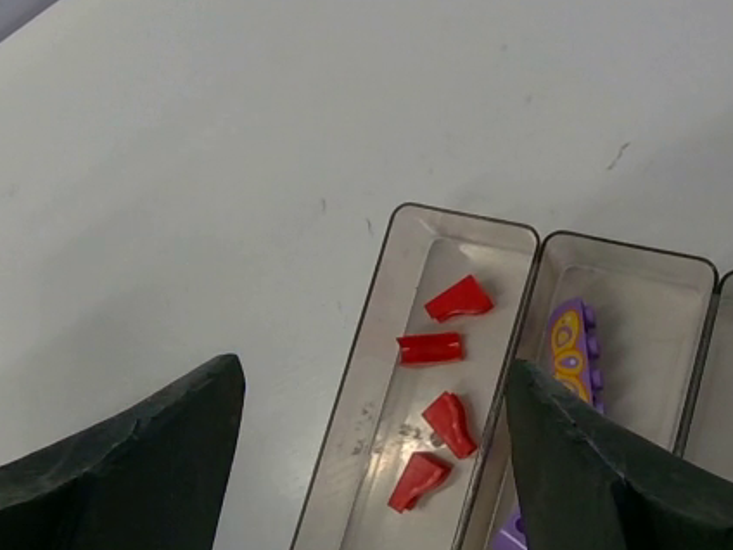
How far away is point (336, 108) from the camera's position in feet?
1.493

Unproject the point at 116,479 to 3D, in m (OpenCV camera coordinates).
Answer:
(-0.031, 0.026, 0.085)

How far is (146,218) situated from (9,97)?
0.194 meters

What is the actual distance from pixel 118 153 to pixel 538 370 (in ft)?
1.502

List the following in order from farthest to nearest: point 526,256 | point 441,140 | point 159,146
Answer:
point 159,146
point 441,140
point 526,256

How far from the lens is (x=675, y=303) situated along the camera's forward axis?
348mm

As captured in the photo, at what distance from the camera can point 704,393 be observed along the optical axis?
0.333m

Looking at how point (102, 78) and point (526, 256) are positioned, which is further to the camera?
point (102, 78)

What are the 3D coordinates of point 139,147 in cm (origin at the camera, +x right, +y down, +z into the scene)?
(-16.8, -9.4, 51.1)

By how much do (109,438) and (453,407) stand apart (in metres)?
0.286

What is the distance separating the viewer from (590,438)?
9.4 centimetres

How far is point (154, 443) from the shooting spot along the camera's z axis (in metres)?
0.098

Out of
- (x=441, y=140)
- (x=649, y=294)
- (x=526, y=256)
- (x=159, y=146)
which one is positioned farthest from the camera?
(x=159, y=146)

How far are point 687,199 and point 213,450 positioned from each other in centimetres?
31.5

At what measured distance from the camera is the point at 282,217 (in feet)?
1.479

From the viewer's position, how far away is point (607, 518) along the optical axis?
0.243 feet

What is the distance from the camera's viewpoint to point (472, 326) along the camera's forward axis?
15.14 inches

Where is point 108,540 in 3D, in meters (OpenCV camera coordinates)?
(-0.031, 0.032, 0.083)

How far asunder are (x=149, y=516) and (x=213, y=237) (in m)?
0.383

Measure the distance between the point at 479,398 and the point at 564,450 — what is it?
0.942 feet

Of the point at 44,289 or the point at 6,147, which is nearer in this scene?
the point at 44,289

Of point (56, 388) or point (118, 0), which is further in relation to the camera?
point (118, 0)

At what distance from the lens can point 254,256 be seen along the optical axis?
0.451 metres
